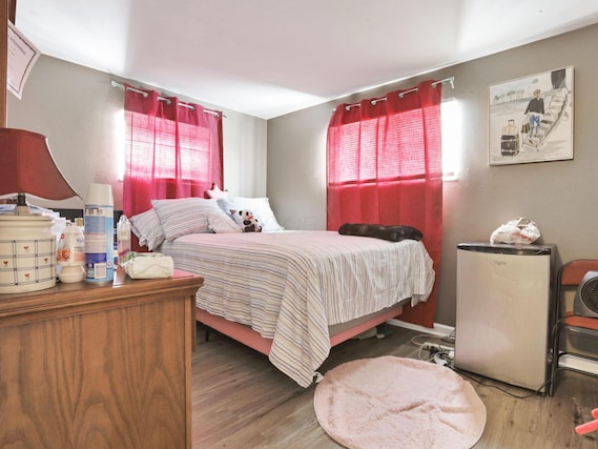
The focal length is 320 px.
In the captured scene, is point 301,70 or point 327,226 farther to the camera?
point 327,226

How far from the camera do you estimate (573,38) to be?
6.86 ft

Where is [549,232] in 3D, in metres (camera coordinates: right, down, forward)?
(1.74, 0.06, 2.19)

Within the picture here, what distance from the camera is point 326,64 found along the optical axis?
8.86 feet

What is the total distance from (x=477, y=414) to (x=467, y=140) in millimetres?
1978

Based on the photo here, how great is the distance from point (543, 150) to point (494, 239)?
0.70m

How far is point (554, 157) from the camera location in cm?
215

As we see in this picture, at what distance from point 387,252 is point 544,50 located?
5.86 ft

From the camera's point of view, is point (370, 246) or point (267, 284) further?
point (370, 246)

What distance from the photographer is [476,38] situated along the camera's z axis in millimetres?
2239

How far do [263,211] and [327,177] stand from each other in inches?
31.9

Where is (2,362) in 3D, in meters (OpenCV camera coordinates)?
(-0.59, 0.27, 0.67)

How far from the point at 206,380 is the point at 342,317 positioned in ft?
2.91

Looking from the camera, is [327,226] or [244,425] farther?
[327,226]

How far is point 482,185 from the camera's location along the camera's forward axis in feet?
8.19

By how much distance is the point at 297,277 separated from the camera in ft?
5.47

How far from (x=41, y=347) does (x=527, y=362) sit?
2184 millimetres

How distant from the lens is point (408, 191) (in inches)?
112

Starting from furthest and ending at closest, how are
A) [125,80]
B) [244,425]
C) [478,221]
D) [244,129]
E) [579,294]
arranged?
[244,129] → [125,80] → [478,221] → [579,294] → [244,425]

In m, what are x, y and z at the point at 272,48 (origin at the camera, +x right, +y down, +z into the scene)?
(-0.20, -1.33, 2.47)

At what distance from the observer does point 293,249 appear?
5.92 ft

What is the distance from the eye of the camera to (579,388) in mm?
1833

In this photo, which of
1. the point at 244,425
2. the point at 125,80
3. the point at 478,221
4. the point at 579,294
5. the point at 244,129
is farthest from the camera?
the point at 244,129
